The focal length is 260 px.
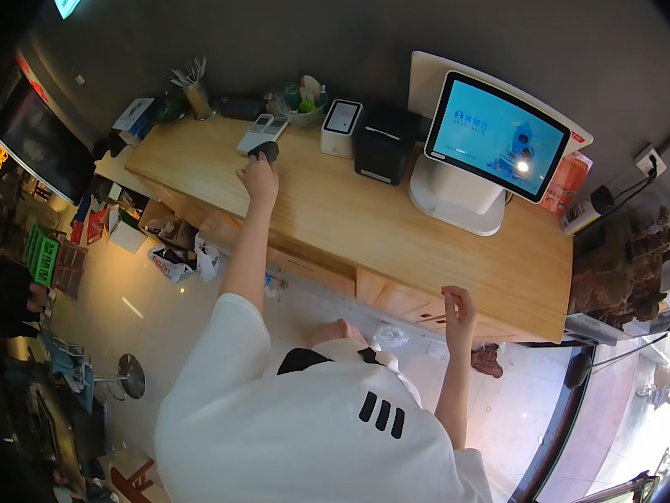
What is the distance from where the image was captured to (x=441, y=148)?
0.391 metres

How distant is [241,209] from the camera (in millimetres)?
616

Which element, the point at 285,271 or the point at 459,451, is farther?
the point at 285,271

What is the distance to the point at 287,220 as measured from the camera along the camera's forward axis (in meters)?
0.626

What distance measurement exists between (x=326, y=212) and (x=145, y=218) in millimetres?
1622

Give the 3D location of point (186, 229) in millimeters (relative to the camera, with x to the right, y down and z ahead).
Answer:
(-986, -144, 1498)

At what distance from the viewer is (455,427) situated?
0.344m

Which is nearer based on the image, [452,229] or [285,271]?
[452,229]

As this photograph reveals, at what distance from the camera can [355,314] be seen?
1.443 meters

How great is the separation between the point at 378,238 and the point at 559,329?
0.562 m

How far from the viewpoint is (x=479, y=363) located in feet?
4.355

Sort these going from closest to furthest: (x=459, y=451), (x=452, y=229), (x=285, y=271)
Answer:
(x=459, y=451) < (x=452, y=229) < (x=285, y=271)

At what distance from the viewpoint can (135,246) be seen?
1781 millimetres

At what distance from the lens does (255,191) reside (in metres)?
0.493

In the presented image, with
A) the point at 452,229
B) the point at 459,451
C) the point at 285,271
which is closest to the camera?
the point at 459,451

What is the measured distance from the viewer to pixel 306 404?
231 mm

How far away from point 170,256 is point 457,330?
184.0cm

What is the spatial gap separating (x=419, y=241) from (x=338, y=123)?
1.230 ft

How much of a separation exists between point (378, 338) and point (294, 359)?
97.3 cm

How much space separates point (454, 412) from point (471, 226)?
1.363ft

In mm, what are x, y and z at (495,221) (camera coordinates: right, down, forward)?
(401, -76, 549)

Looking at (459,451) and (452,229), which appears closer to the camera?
(459,451)

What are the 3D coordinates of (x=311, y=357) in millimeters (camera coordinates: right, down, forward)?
(-50, 219, 500)
